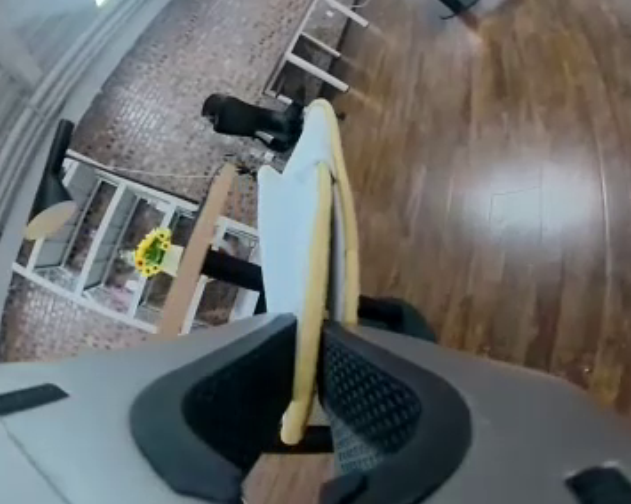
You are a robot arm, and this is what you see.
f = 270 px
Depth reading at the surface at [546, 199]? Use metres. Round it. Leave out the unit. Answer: 0.6
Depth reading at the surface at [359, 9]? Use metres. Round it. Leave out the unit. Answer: 3.0
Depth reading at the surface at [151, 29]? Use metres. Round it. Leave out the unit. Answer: 2.2
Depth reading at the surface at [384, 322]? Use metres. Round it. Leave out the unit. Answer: 1.0
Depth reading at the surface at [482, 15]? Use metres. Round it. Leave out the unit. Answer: 0.8
